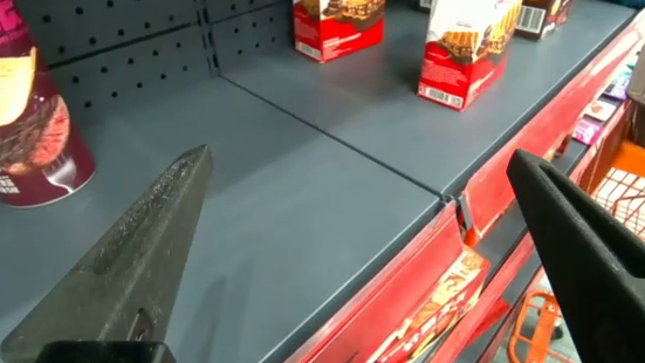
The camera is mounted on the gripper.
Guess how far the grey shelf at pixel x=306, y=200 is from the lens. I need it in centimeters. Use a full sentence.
The grey shelf at pixel x=306, y=200 appears at a camera distance of 26.4 centimeters.
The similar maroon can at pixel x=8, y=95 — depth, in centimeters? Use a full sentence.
In this image, the depth of the similar maroon can at pixel x=8, y=95 is roughly 23.4 centimeters.
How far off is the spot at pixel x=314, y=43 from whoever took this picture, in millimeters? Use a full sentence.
The estimated depth of the spot at pixel x=314, y=43 from the camera is 412 millimeters.
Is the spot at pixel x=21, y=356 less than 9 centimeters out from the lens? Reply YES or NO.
YES
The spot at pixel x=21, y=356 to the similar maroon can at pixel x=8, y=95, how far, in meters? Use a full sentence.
The actual distance between the spot at pixel x=21, y=356 and the similar maroon can at pixel x=8, y=95 is close to 0.235 meters.
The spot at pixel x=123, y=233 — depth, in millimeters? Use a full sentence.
Seen from the camera, the spot at pixel x=123, y=233 lies at a depth of 87 millimeters.
